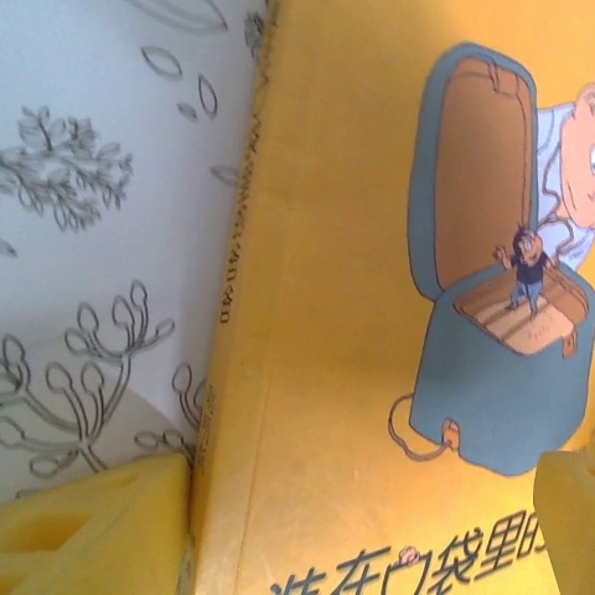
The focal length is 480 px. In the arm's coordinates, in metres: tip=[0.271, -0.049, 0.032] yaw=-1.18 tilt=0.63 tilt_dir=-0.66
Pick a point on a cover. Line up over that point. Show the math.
Cover: at (367, 310)
Spot straight below the gripper: (359, 468)
Gap right in the image: about 0.002 m
Gap up in the image: about 0.032 m
Image right, in the arm's axes = (cos(yaw), sin(yaw)) = (cos(-1.18), sin(-1.18)) = (0.381, -0.925)
Image up, in the arm's axes = (-sin(yaw), cos(yaw)) = (0.925, 0.381)
Move = gap right * image right + gap up * image up = 0.002 * (0.381, -0.925) + 0.032 * (0.925, 0.381) = (0.030, 0.010) m
Target = tip + move = (0.271, -0.049) + (0.030, 0.010) = (0.301, -0.039) m
Length of the move = sqrt(0.030^2 + 0.010^2) = 0.032 m
Lined up to begin with (within 0.02 m)? 0.032 >= 0.02, so no
